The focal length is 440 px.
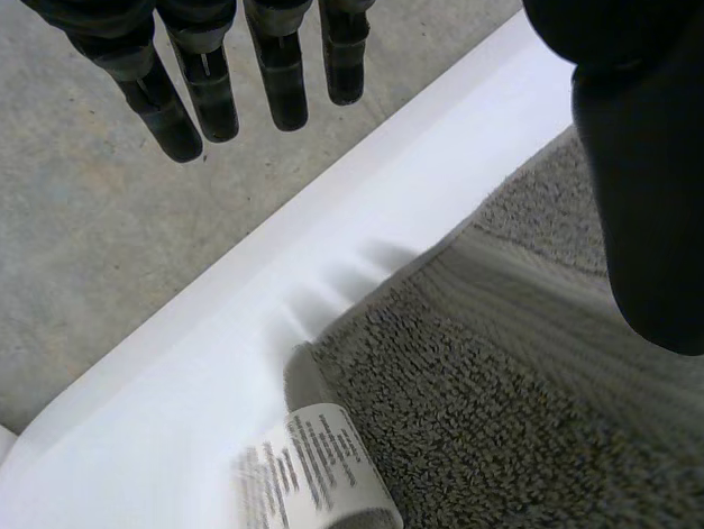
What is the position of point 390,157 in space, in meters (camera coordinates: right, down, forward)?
(0.040, -0.113, 0.466)

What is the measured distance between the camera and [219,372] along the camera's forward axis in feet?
1.090

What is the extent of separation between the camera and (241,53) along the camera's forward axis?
49.5cm

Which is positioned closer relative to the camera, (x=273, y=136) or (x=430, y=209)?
(x=430, y=209)

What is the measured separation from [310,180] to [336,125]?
0.076 meters

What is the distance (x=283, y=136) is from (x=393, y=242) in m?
0.266

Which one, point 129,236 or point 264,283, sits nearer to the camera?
point 264,283

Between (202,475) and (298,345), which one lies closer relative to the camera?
(202,475)

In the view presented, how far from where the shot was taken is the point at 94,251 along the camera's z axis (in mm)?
483

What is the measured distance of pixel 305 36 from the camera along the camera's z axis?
1.695 feet

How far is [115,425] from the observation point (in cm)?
36.0

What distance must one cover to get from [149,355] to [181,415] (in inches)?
5.48

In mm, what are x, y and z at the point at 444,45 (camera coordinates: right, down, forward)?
(122, -291, 582)

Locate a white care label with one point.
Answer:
(316, 472)

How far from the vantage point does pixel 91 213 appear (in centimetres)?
47.4

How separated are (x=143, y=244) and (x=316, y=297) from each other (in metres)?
0.269

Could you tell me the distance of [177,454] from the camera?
279 mm

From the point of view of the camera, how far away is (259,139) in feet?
1.715
